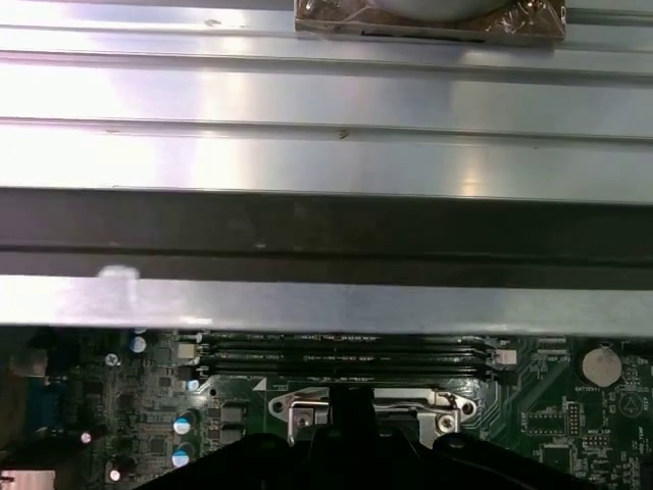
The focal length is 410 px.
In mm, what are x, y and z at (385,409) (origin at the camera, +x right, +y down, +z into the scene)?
(30, 78, 196)

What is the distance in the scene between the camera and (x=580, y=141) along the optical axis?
24.3 centimetres

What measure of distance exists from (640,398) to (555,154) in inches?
5.52

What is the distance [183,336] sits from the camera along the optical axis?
189 mm

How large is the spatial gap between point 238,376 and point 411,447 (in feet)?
0.370

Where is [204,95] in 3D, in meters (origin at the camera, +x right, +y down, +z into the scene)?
(-0.070, -0.090, 0.237)

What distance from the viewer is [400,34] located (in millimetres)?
238

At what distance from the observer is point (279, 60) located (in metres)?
0.238

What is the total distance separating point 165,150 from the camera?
23.7 cm

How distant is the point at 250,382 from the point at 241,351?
0.016 meters

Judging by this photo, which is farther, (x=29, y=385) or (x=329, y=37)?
(x=329, y=37)

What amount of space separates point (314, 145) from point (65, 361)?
0.172 metres

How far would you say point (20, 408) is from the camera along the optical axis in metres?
0.179

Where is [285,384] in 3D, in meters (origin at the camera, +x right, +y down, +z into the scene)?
(-0.019, 0.066, 0.199)

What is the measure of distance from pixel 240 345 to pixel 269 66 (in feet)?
0.526

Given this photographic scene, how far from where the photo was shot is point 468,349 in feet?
0.631

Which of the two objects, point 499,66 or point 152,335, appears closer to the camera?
point 152,335

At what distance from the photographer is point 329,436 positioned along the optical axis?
109 millimetres

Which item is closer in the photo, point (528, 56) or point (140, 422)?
point (140, 422)

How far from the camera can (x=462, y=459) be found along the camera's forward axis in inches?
4.03

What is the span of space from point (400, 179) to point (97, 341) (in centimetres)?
18.4
